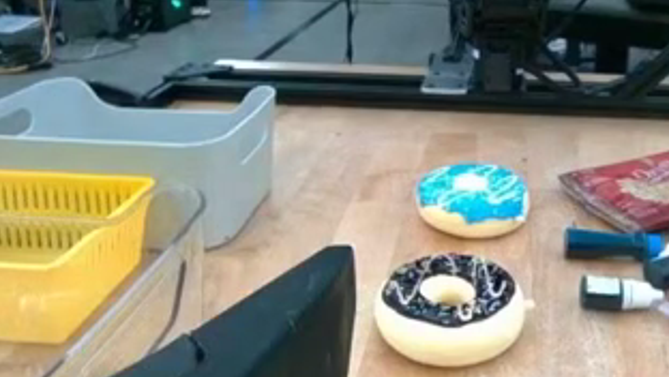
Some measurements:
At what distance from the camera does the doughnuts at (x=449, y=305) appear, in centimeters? 39.4 centimetres.
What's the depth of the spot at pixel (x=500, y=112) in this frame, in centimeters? 73.8 centimetres.
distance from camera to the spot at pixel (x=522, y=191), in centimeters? 50.1 centimetres.
